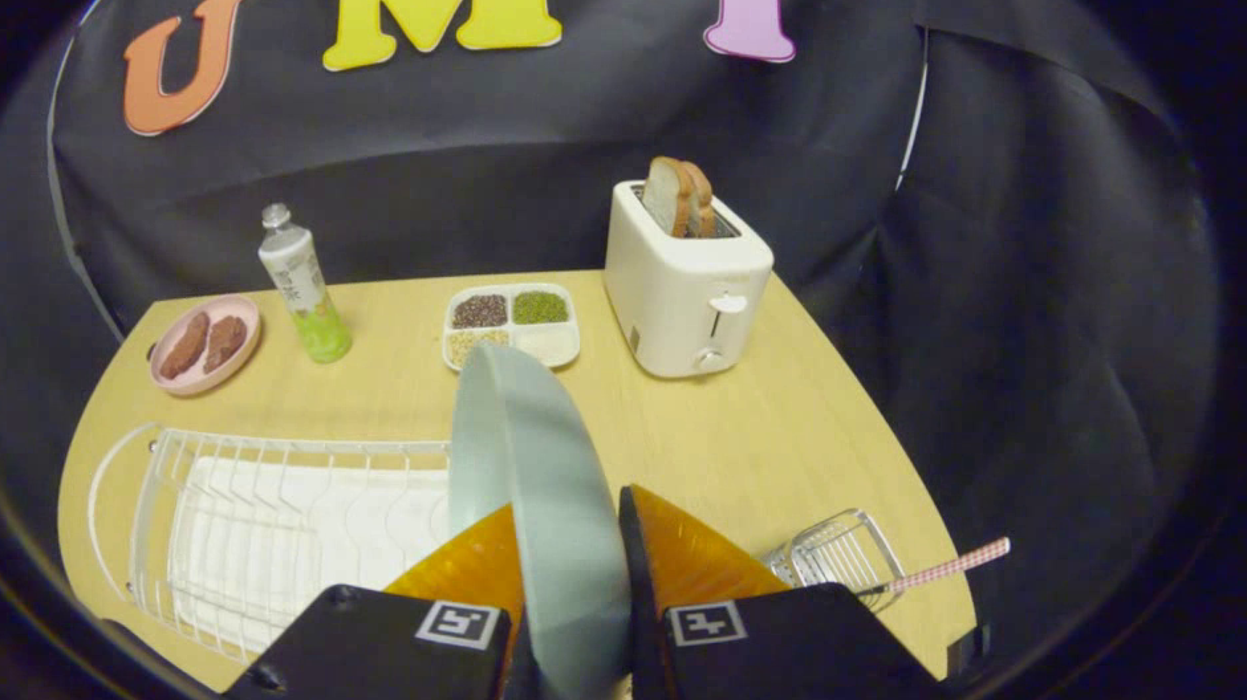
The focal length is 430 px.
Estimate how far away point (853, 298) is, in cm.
85.1
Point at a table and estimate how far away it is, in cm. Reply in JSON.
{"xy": [739, 447], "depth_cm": 40.4}
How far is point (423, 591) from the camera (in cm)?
7.2
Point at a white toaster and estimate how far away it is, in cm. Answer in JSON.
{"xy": [687, 289], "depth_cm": 39.0}
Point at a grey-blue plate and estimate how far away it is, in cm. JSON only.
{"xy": [532, 475], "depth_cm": 9.7}
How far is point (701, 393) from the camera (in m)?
0.466
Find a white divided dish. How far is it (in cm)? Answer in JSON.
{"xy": [514, 326], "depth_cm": 51.7}
